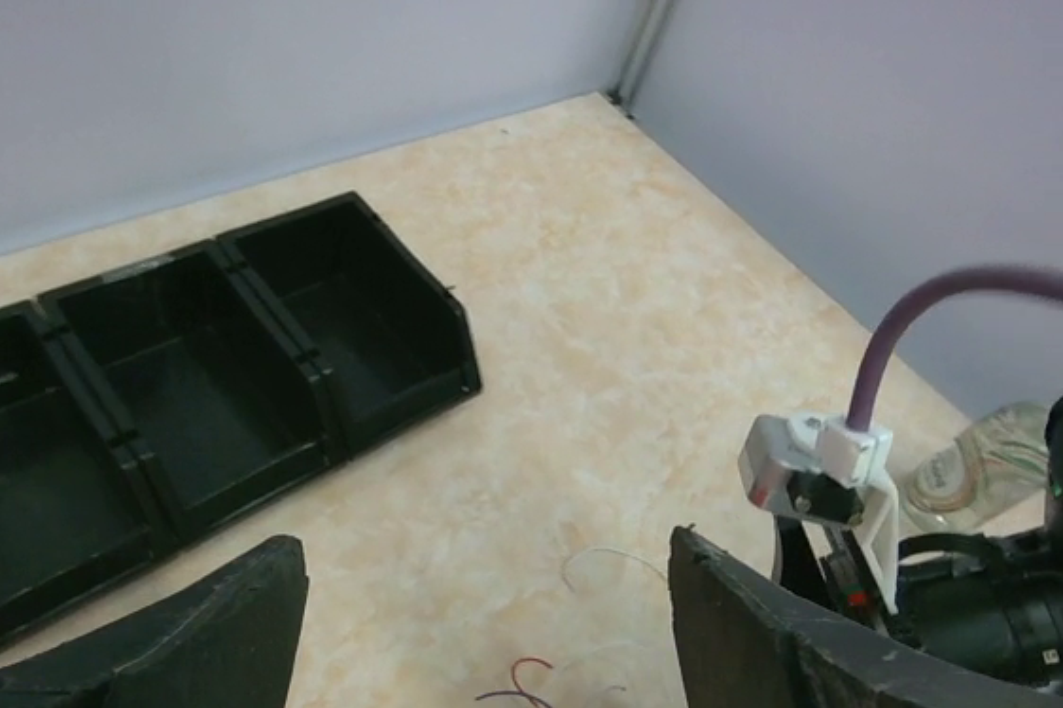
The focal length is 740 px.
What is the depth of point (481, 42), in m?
0.737
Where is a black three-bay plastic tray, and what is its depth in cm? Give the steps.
Pixel: (63, 436)
Edges: (94, 279), (224, 520)
Size in pixels = √((224 − 94)² + (520 − 279)²) = 274 px
True size ≈ 17.8 cm
Distance from the camera = focal length × true size ÷ size in pixels = 740 × 17.8 ÷ 274 = 48.1 cm
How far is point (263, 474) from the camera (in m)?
0.464
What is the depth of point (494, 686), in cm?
46.9
